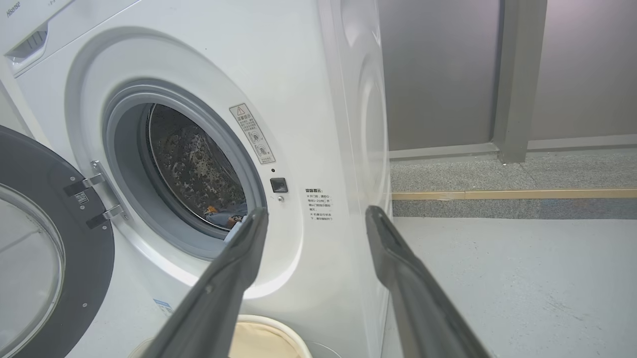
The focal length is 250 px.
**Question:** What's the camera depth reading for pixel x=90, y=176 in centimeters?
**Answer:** 48.3 centimeters.

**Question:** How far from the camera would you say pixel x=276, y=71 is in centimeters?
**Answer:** 26.1 centimeters.

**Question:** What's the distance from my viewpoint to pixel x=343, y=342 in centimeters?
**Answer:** 44.0 centimeters.

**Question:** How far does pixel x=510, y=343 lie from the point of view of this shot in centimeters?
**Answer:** 52.5 centimeters.

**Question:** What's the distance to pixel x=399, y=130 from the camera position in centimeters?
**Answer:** 114.3 centimeters.

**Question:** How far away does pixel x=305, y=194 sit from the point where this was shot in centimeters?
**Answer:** 32.0 centimeters.

